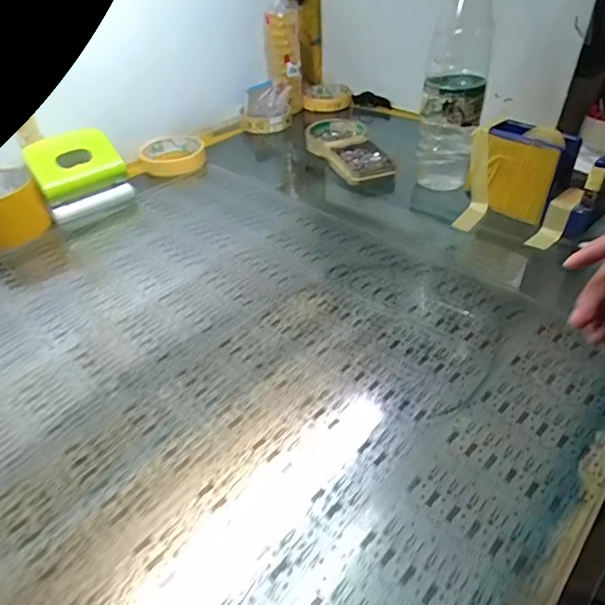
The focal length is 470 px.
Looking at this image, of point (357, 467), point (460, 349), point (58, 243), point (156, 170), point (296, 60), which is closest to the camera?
point (357, 467)

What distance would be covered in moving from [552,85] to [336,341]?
2.092 ft

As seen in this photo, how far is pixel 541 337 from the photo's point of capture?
0.364m

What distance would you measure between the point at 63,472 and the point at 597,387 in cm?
36.1

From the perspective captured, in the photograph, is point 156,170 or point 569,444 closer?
point 569,444

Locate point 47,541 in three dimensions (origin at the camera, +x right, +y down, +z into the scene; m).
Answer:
(-0.143, 0.134, 0.264)

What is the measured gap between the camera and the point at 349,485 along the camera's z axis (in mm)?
280

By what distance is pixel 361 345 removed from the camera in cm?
36.7

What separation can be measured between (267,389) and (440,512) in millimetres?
139

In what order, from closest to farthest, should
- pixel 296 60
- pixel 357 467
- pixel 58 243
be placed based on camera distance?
pixel 357 467
pixel 58 243
pixel 296 60

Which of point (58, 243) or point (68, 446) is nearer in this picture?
point (68, 446)

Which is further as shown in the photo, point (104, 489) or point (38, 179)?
point (38, 179)

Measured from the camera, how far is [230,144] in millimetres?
774

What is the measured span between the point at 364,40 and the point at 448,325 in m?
0.659

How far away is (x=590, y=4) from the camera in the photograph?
21.89 inches

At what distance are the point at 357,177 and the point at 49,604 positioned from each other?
49.5 cm

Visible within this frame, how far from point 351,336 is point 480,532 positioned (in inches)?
6.48

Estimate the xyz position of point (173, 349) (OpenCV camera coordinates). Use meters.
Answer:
(-0.104, 0.037, 0.377)

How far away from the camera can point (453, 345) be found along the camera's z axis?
1.189ft

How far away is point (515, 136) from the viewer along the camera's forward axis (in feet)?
1.549

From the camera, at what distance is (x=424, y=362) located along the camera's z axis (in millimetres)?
349

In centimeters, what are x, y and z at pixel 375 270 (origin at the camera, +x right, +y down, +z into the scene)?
(6.8, -3.0, 44.1)

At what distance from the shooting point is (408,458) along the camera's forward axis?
0.291 metres
